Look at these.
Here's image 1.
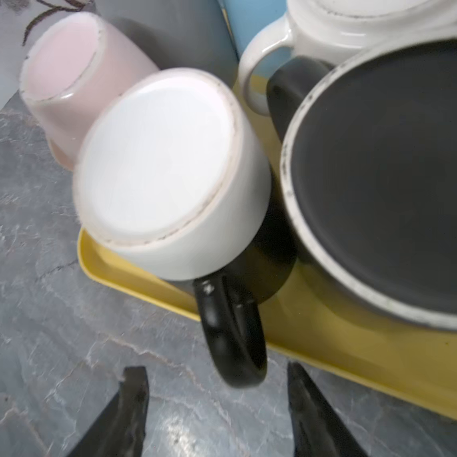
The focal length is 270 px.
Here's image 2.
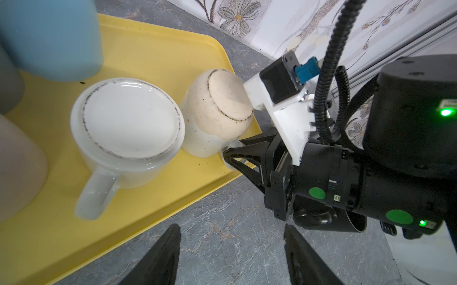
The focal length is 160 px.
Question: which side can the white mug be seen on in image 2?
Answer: left

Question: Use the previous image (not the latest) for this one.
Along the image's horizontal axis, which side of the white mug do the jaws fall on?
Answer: left

